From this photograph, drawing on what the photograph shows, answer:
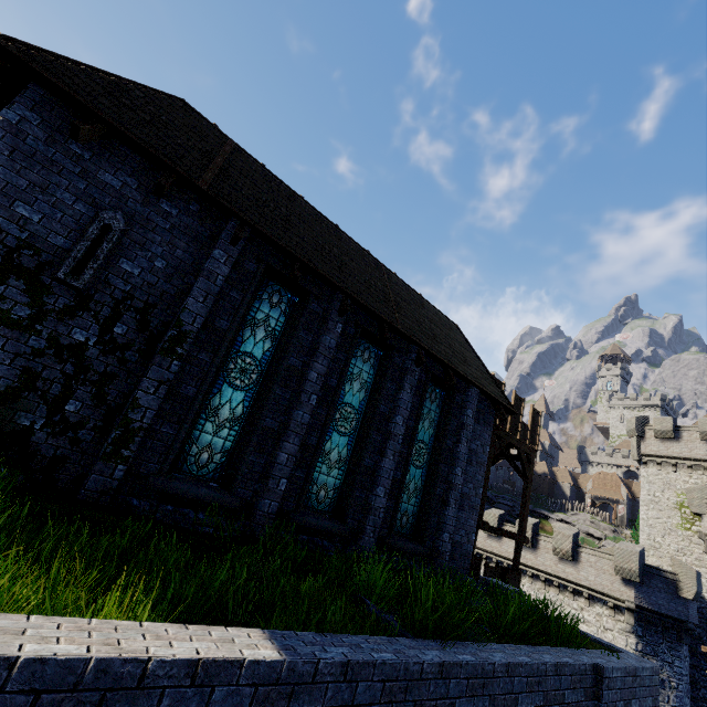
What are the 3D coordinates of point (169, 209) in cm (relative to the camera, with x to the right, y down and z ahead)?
(-375, -294, 721)

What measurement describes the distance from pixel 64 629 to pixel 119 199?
6.86 meters

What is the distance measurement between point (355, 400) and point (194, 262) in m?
5.12

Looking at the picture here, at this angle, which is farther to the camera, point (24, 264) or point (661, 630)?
point (661, 630)

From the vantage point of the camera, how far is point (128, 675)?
2398 mm

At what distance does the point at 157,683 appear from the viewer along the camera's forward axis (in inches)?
98.0

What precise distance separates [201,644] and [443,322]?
1269 cm

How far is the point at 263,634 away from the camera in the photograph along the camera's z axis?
11.0 feet

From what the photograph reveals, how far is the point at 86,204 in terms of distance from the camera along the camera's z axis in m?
6.37

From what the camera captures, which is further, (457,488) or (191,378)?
(457,488)

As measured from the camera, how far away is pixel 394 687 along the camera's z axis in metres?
3.72

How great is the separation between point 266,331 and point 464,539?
935 centimetres

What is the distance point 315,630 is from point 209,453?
3970 mm

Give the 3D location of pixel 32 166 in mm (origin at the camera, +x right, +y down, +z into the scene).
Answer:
(-5419, -3162, 5969)

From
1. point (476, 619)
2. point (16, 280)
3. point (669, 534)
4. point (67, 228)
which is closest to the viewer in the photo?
point (16, 280)

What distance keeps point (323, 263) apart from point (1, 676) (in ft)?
27.3

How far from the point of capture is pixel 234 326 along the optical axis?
744 centimetres

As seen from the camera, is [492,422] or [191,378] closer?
[191,378]

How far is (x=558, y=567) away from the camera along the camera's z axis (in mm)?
26734

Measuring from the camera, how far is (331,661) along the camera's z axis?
3314 millimetres

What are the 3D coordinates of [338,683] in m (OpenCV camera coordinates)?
(-0.14, 3.11, 3.33)

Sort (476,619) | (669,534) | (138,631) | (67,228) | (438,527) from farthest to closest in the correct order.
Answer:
(669,534) > (438,527) > (476,619) > (67,228) > (138,631)

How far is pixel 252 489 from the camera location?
24.3 ft
